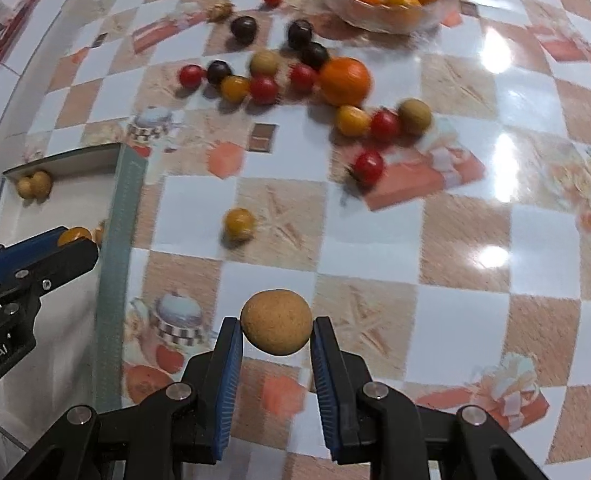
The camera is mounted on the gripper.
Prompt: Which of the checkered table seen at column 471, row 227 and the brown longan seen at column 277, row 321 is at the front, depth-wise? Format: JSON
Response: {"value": "brown longan"}

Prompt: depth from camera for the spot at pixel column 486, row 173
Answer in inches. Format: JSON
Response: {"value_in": 8.1}

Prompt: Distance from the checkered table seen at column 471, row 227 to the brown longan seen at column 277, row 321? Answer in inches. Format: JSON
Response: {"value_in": 6.3}

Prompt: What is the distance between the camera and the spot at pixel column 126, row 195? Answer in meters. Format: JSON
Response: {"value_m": 0.239}

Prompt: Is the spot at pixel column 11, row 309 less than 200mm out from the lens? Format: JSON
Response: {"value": true}

